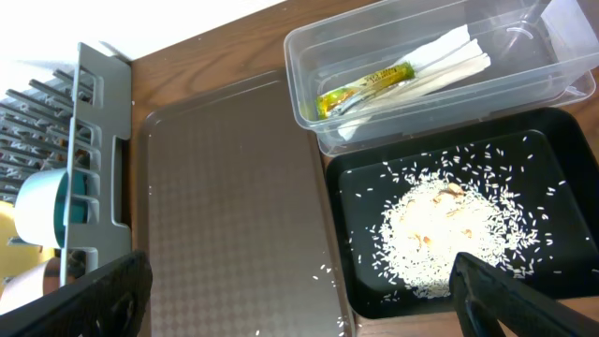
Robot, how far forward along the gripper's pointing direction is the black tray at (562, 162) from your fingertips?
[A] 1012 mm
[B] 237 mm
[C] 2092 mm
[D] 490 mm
B
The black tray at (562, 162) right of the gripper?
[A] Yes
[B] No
A
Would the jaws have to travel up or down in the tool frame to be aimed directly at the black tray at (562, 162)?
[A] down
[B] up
A
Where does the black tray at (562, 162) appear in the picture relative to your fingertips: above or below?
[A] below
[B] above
B
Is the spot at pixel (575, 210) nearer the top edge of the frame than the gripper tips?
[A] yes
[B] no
A
